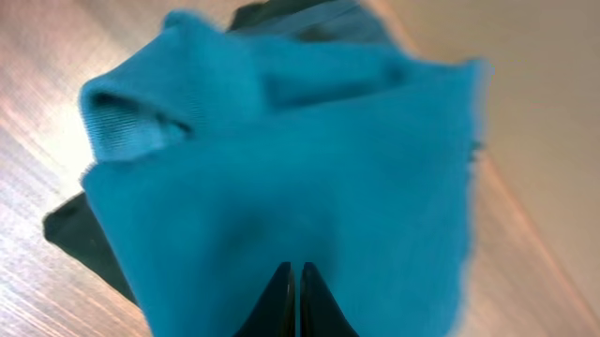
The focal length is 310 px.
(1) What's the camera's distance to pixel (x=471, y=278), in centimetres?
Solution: 40.2 cm.
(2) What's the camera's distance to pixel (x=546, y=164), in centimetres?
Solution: 36.3 cm.
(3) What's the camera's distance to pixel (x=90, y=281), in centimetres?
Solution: 24.7 cm.
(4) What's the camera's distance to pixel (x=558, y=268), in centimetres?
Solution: 46.9 cm.
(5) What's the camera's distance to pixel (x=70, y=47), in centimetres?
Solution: 25.0 cm.
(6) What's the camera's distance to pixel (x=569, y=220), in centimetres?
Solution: 39.6 cm.
